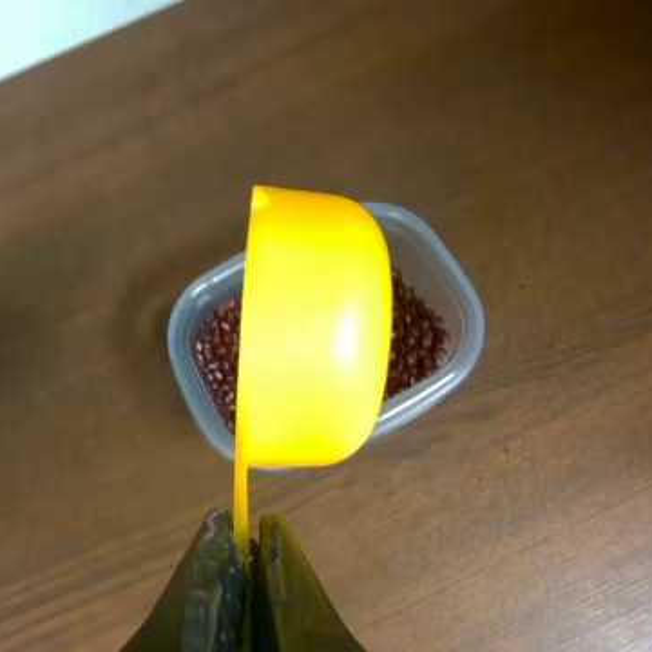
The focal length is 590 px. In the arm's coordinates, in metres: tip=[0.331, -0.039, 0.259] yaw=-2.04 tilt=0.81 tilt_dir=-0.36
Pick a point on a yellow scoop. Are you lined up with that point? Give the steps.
Yellow scoop: at (316, 296)
Going straight down, the gripper lands at: (304, 555)
Error right in the picture ~ 0.012 m
Error up in the picture ~ 0.039 m
Picture right, in the arm's axes = (cos(yaw), sin(yaw)) = (cos(-2.04), sin(-2.04)) = (-0.452, -0.892)
Picture up, in the arm's axes = (-sin(yaw), cos(yaw)) = (0.892, -0.452)
Move = error right * picture right + error up * picture up = 0.012 * (-0.452, -0.892) + 0.039 * (0.892, -0.452) = (0.029, -0.028) m
New position = tip + move = (0.331, -0.039) + (0.029, -0.028) = (0.360, -0.067) m
Distance to move = sqrt(0.029**2 + (-0.028)**2) = 0.040 m
Lined up (within 0.02 m)? 0.040 >= 0.02, so no
